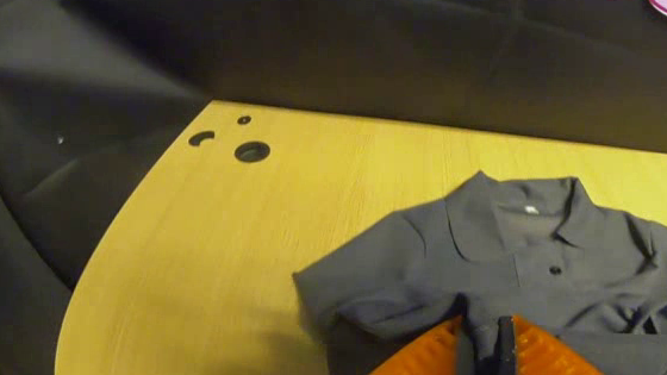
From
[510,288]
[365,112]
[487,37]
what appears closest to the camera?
[510,288]

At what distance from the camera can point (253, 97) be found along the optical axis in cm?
61.6

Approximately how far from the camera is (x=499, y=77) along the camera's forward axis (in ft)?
1.62

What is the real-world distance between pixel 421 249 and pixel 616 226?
268mm

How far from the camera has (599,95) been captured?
473 millimetres

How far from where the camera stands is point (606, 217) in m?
0.41

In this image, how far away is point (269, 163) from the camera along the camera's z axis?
0.55 m

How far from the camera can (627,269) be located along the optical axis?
0.35 metres

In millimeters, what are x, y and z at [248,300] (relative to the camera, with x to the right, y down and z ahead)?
(-96, 129, 377)

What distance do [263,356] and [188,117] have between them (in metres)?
0.48

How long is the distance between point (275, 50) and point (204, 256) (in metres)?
0.32

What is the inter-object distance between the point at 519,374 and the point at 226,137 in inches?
22.48

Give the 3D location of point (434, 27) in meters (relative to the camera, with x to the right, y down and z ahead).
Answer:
(0.118, -0.237, 0.446)

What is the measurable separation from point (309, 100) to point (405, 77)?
16.4 centimetres

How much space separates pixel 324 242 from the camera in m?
0.44

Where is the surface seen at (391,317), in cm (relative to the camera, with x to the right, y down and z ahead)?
(4.4, 13.4, 33.0)

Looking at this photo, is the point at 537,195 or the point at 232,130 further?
the point at 232,130

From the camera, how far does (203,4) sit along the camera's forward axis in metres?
0.45

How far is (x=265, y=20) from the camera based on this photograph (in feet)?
1.55

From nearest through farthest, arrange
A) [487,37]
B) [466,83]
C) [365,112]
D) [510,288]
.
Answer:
[510,288], [487,37], [466,83], [365,112]

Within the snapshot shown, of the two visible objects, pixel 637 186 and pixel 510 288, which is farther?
pixel 637 186

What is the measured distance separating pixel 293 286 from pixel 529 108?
0.46 meters
